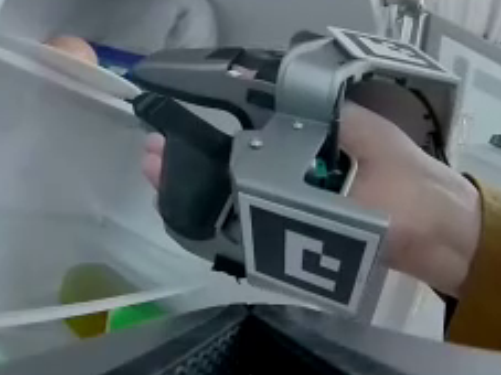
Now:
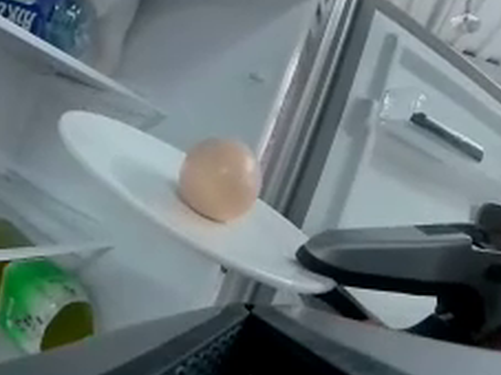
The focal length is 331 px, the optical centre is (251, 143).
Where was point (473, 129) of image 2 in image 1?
out of view
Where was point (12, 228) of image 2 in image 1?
[112, 273]
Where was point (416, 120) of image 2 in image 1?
[495, 142]
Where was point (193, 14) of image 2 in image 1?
hidden
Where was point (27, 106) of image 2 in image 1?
[117, 158]
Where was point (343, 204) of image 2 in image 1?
hidden
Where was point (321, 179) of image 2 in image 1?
hidden
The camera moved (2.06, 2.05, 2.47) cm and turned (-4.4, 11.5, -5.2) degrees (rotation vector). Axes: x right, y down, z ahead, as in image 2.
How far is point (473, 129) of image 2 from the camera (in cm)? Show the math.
Same point in image 1: out of view, so can't triangulate
Depth: about 48.4 cm
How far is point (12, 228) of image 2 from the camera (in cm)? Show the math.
Same point in image 1: (112, 273)
Lens distortion: too large to triangulate
Depth: about 46.1 cm
